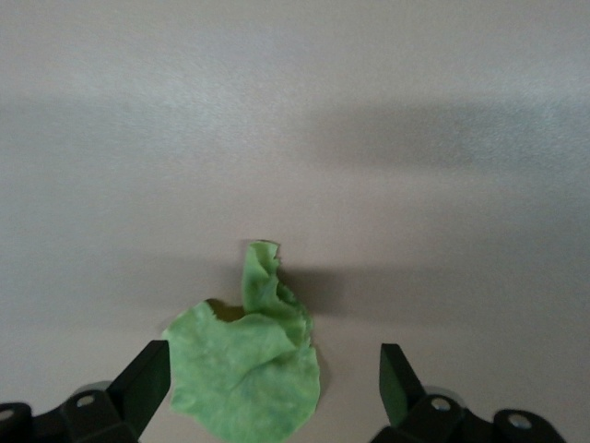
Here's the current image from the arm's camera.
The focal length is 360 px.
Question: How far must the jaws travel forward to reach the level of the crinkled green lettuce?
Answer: 5.1 cm.

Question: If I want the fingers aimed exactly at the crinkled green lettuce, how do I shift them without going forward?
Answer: Left by 2.1 cm / down by 3.2 cm.

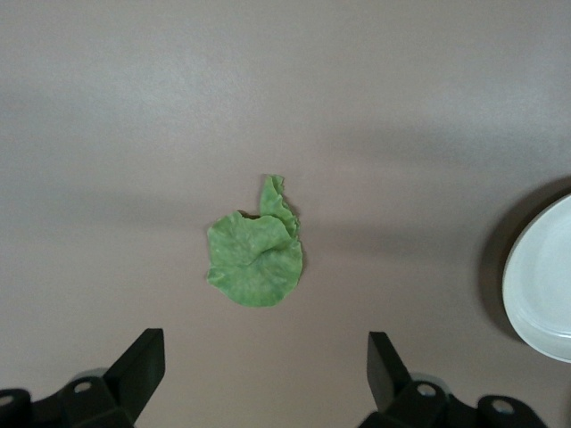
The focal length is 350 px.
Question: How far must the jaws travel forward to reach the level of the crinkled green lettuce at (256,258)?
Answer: 19.7 cm.

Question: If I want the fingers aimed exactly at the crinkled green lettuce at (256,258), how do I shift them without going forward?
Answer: Left by 2.3 cm / up by 0.3 cm.

